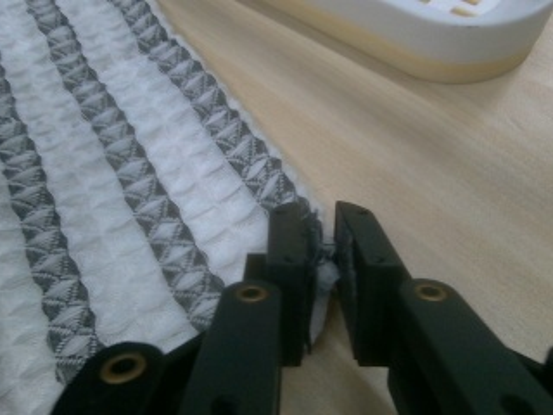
The picture puts point 349,49 at a depth of 16 cm.
Along the camera's viewing axis, the striped cloth at 73,173 is 14 cm out.
The camera sees point 457,173 at a depth of 13 cm.
From the camera's viewpoint, the farther of point 522,317 and point 368,298 is point 522,317.
Measured from the camera, point 64,31 is 18 cm away.
Depth comparison of point 403,222 and point 197,310: the farther is point 403,222.
